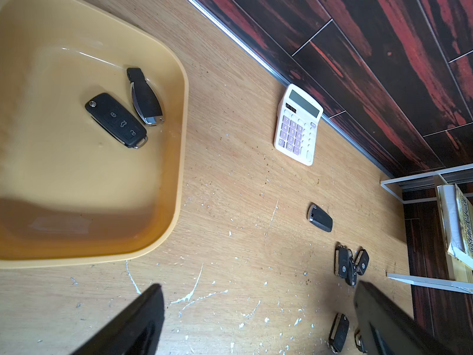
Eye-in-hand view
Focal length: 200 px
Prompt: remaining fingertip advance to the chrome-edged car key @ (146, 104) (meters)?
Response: 0.230m

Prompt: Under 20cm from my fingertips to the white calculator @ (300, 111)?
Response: no

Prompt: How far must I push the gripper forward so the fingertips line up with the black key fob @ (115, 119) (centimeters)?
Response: 19.2cm

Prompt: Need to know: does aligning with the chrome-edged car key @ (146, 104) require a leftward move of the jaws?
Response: yes

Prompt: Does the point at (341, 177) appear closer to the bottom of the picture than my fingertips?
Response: no

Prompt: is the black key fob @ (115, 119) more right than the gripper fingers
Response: no

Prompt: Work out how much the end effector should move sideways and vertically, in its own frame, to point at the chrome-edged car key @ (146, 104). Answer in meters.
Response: 0.154m to the left; 0.051m up

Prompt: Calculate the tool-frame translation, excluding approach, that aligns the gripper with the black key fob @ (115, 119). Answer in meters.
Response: 0.178m to the left; 0.039m up

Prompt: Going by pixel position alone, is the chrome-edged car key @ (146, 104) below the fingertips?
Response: no

